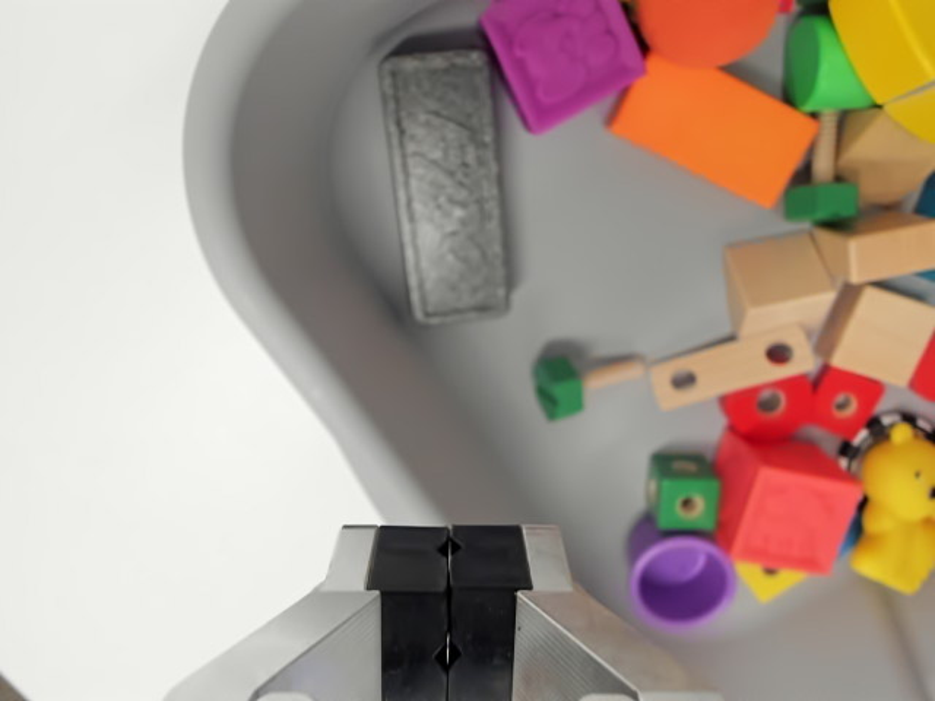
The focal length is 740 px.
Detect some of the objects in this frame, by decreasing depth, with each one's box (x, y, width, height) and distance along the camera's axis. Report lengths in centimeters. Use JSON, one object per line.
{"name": "purple cup", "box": [628, 517, 108, 114], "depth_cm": 44.5}
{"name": "red cube", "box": [812, 367, 73, 73], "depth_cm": 41.8}
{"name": "red cube", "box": [720, 375, 94, 66], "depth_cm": 40.8}
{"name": "yellow bear toy", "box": [852, 424, 83, 170], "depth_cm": 40.6}
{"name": "green wooden cube", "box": [647, 453, 73, 79], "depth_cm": 40.1}
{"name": "natural wooden block", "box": [650, 324, 165, 86], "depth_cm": 39.4}
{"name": "natural wooden block", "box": [815, 285, 120, 102], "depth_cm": 38.7}
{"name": "green wooden cube", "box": [533, 356, 51, 65], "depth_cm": 38.3}
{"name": "red cube", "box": [714, 431, 148, 143], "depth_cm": 38.2}
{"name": "natural wooden block", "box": [723, 232, 113, 105], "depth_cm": 38.1}
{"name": "natural wooden block", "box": [837, 108, 98, 98], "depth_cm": 36.3}
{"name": "green wooden cube", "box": [785, 183, 74, 40], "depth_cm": 35.9}
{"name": "orange rectangular block", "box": [609, 54, 209, 153], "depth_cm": 35.4}
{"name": "natural wooden block", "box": [814, 210, 121, 73], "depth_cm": 35.2}
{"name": "gray metal block", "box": [381, 50, 127, 274], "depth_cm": 34.4}
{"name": "green cylinder block", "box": [785, 15, 89, 97], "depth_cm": 33.4}
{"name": "purple square block", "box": [481, 0, 163, 133], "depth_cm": 31.5}

